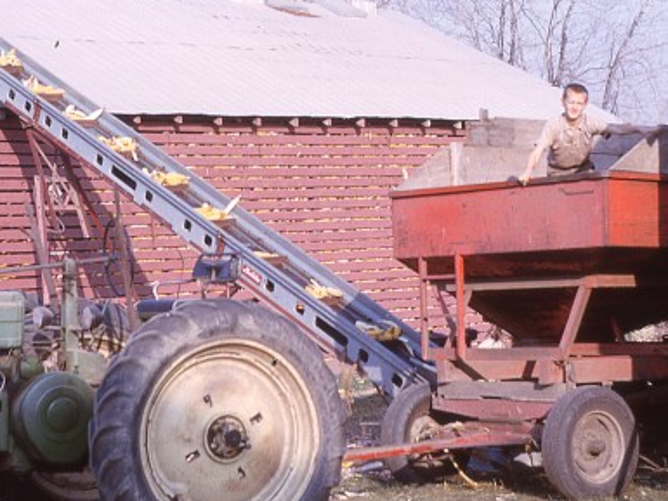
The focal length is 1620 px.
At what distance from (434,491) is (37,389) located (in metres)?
3.73

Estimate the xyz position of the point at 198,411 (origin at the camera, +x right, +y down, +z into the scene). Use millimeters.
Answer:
(-743, 886, 8902)

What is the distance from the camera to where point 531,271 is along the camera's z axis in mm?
11954

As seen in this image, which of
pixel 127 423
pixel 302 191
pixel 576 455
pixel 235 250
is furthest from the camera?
pixel 302 191

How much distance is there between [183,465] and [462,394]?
11.5 ft

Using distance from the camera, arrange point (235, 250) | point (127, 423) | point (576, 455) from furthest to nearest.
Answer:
1. point (235, 250)
2. point (576, 455)
3. point (127, 423)

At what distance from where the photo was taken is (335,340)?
14218mm

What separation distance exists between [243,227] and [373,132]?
25.2 ft

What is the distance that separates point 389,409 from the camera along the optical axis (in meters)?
12.0

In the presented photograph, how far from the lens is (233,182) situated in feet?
74.8

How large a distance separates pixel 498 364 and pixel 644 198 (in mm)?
1705

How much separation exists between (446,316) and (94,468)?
4.62 metres

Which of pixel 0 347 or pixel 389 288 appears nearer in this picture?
pixel 0 347

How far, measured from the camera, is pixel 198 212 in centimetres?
1648

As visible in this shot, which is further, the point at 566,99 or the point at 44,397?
the point at 566,99

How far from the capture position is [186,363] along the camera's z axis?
886cm

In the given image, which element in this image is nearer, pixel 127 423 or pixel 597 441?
pixel 127 423

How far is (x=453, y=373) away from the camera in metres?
12.1

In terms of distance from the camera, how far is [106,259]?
9.74m

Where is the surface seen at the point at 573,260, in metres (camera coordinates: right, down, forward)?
(1.70, 0.07, 11.50)

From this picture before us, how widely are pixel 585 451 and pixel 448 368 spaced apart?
4.36ft

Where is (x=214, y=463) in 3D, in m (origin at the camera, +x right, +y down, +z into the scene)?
(-0.66, 1.17, 8.90)

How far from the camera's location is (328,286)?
15095mm
